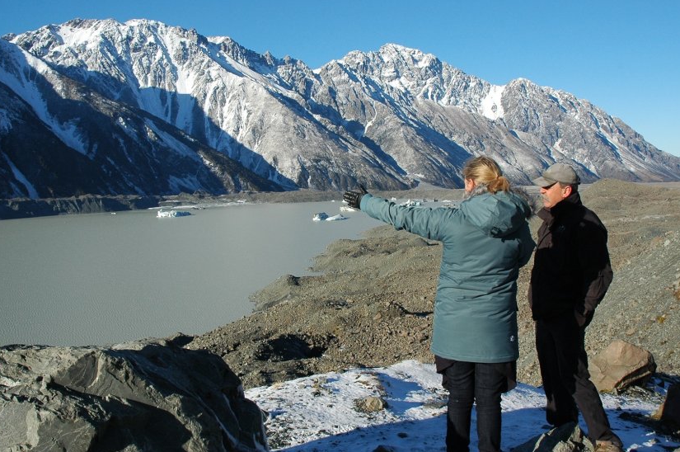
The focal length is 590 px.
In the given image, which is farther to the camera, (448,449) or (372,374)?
(372,374)

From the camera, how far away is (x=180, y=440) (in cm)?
290

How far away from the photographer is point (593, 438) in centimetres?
372

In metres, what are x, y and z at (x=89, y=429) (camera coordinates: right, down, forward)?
(-1.11, 0.90, 2.63)

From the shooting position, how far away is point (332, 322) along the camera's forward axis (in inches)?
520

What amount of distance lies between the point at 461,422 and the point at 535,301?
922mm

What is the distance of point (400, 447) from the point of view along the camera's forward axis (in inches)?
165

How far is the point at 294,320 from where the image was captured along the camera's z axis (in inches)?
590

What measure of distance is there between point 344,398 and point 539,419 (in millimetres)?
1731

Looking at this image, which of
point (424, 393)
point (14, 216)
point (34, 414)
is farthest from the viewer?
point (14, 216)

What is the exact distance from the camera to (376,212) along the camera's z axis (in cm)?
346

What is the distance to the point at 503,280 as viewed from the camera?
333cm

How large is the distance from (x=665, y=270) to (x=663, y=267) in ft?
0.64

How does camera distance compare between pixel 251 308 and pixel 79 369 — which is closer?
pixel 79 369

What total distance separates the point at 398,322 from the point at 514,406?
7429mm

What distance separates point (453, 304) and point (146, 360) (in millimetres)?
1774

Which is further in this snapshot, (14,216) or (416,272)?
(14,216)

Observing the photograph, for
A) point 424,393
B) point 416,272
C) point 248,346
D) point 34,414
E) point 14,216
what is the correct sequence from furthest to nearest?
1. point 14,216
2. point 416,272
3. point 248,346
4. point 424,393
5. point 34,414

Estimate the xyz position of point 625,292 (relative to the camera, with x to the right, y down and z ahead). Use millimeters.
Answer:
(4621, 1077, 9494)

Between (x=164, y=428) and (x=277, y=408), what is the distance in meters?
2.39

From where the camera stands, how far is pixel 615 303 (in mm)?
9335

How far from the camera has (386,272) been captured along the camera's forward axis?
2162cm

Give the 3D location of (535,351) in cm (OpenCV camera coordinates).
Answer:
(288, 185, 866)
